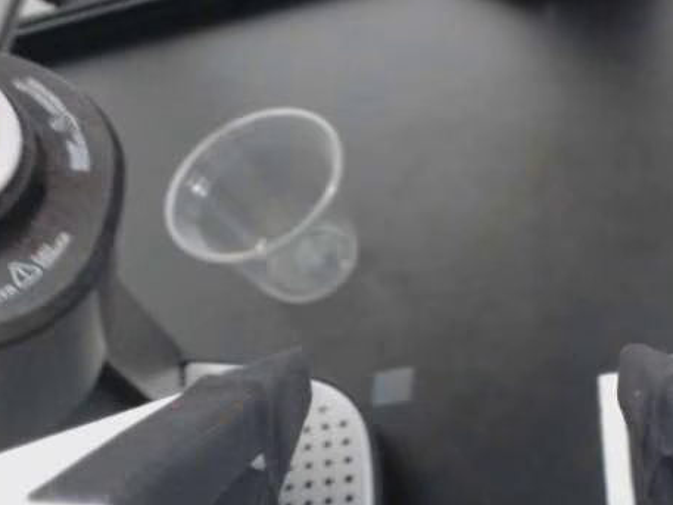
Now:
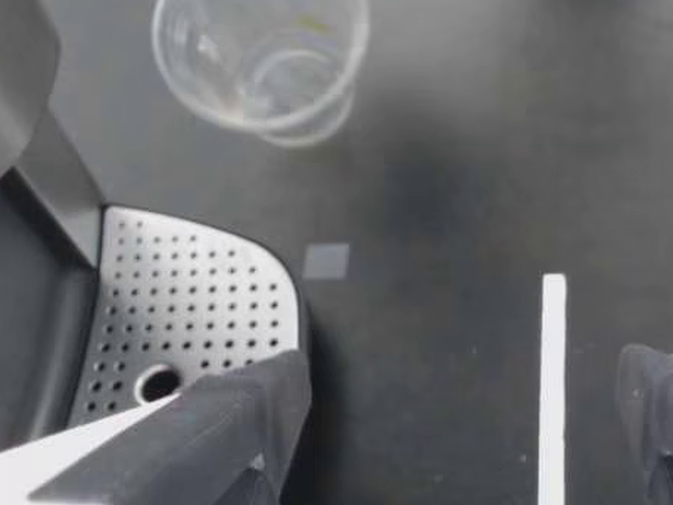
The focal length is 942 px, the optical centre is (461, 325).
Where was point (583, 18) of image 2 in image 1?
[609, 113]
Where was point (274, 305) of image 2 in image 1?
[346, 441]
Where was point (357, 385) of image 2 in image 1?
[432, 504]
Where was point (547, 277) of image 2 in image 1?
[601, 377]
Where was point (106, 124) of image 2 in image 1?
[180, 276]
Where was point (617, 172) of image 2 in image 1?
[659, 264]
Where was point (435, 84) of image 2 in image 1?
[475, 198]
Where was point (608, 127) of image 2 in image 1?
[645, 219]
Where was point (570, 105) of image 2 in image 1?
[606, 202]
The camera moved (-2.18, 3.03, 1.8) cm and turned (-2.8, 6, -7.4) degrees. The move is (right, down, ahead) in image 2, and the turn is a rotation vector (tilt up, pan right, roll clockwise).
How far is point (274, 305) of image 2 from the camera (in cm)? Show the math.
Match in image 1: (346, 441)
Lens distortion: small
Without the rotation = (346, 441) rotated by (2.8, -6, 7.4) degrees = (234, 374)
Parallax in y = 374 - 305 = 69 px
Pixels from centre = 374 - 325 = 49 px
Depth = (focal length · move down - pixels from centre · move ahead) / parallax = (942 · 3.03 - 49 · 1.8) / 69 = (2854.26 - 88.2) / 69 = 2766.06 / 69 = 40.1 cm
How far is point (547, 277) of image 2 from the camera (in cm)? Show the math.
Match in image 1: (601, 377)
Lens distortion: small
Without the rotation = (601, 377) rotated by (2.8, -6, 7.4) degrees = (497, 342)
Parallax in y = 342 - 277 = 65 px
Pixels from centre = 342 - 325 = 17 px
Depth = (focal length · move down - pixels from centre · move ahead) / parallax = (942 · 3.03 - 17 · 1.8) / 65 = (2854.26 - 30.6) / 65 = 2823.66 / 65 = 43.4 cm
